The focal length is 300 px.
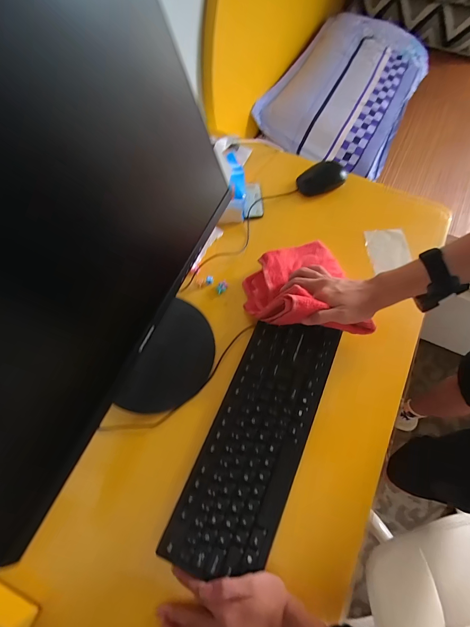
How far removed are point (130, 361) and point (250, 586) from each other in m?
0.42

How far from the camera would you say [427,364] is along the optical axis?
1115mm

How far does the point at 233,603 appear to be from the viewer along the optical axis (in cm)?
34.5

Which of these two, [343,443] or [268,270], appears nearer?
[268,270]

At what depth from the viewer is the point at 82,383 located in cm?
60.6

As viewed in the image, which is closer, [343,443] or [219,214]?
[219,214]

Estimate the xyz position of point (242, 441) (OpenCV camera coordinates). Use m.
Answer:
(0.013, 0.182, 0.430)

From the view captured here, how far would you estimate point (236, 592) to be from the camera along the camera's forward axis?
34.9cm

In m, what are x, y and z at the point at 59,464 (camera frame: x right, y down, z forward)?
(-0.293, 0.253, 0.528)

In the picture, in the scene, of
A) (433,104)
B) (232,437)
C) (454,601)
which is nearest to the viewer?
(232,437)

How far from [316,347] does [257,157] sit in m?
0.43

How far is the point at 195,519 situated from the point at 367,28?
1.45m

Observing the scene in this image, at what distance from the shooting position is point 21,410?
559 mm

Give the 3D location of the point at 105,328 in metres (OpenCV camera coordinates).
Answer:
(-0.263, 0.029, 0.635)

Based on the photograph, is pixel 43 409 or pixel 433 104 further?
pixel 433 104

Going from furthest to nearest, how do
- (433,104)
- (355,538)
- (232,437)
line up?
1. (433,104)
2. (355,538)
3. (232,437)

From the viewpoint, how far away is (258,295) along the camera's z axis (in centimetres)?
50.1

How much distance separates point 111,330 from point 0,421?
9.01 inches

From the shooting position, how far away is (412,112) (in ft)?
2.96

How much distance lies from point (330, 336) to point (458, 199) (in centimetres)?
89.7

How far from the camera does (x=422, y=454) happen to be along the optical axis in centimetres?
52.9

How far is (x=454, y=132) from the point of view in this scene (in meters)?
1.02

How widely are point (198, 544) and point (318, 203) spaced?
24.16 inches
